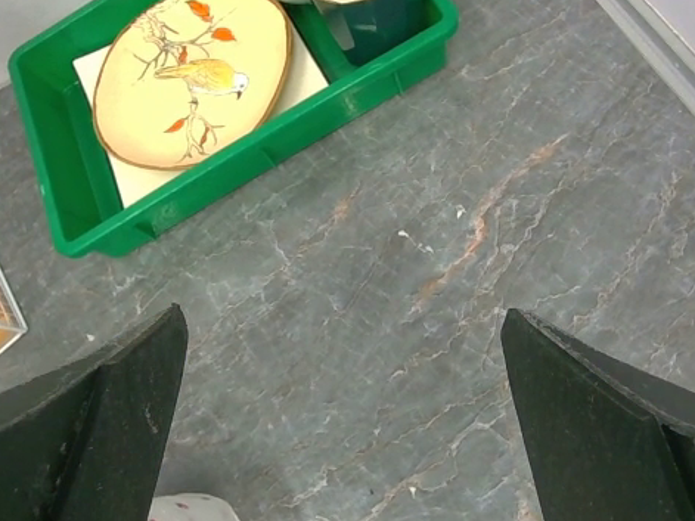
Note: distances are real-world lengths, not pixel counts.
<question>Judging from the image, how far is the spot at [443, 378] from the spot at [329, 49]?</question>
<answer>About 304 millimetres, straight-line.</answer>
<question>What is the depth value of the spot at [478, 6]?</question>
<answer>Roughly 498 millimetres.</answer>
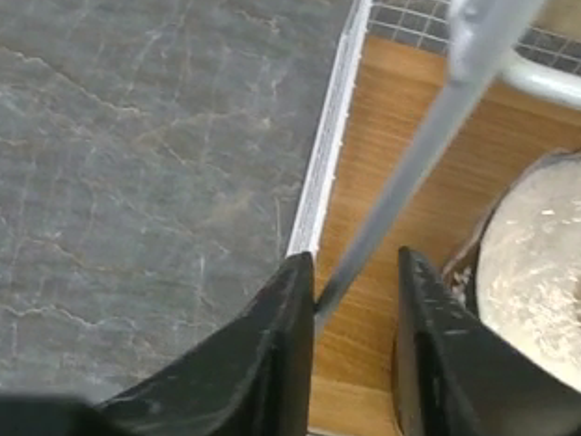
<question>Judging from the image, how far is the spot at [146, 28] from the spot at [280, 192]?</question>
<answer>About 106 millimetres, straight-line.</answer>
<question>What is the depth value of the spot at [86, 258]?</question>
<answer>Roughly 308 millimetres.</answer>
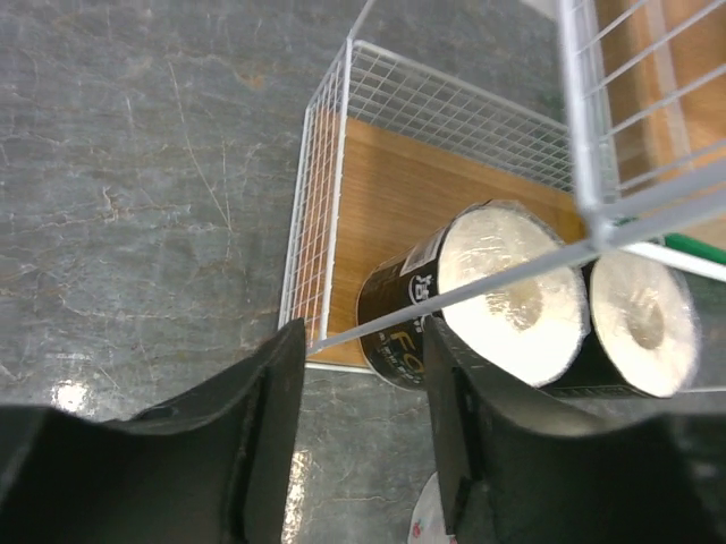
<question>Judging from the image, how far is the spot at [157, 119] from the spot at [549, 177]?</question>
<answer>About 358 millimetres, straight-line.</answer>
<question>What is the depth value of the spot at [107, 288]?</question>
<answer>Roughly 257 millimetres.</answer>
